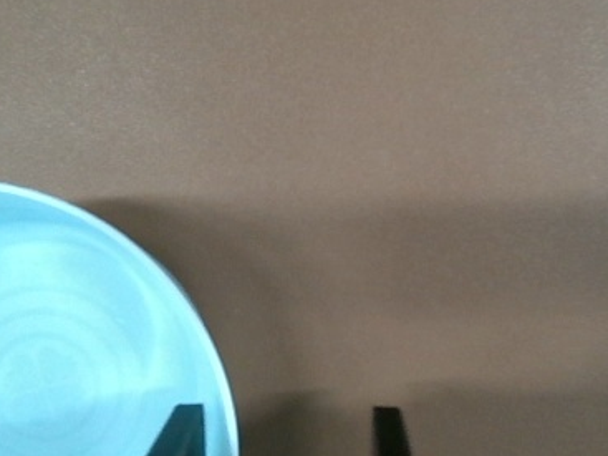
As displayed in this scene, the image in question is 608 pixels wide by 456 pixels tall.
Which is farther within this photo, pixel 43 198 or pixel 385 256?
pixel 385 256

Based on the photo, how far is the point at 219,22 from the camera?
0.179m

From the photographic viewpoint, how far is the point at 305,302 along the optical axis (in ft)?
0.607

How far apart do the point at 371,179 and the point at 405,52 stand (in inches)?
1.46

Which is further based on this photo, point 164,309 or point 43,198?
point 164,309

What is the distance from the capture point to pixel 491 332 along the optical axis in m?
0.184

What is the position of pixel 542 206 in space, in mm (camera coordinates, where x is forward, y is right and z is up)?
(181, 69, 6)

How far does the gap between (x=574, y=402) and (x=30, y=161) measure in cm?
17.1

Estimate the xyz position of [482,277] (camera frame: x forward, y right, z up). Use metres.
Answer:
(0.183, 0.052, -0.014)

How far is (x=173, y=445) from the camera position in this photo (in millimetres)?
141

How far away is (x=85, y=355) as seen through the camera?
18.4 centimetres

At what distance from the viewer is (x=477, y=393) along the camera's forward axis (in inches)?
7.30

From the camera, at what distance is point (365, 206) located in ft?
0.598

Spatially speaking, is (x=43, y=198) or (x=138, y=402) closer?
(x=43, y=198)

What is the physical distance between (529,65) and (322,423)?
11.9cm

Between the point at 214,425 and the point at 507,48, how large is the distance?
130 mm

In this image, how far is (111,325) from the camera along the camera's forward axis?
0.597 ft

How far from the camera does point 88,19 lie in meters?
0.180

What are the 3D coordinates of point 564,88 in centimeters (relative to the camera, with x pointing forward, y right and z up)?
(17.8, 7.4, 4.0)

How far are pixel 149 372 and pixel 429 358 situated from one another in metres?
0.080

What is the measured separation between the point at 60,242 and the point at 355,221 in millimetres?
82
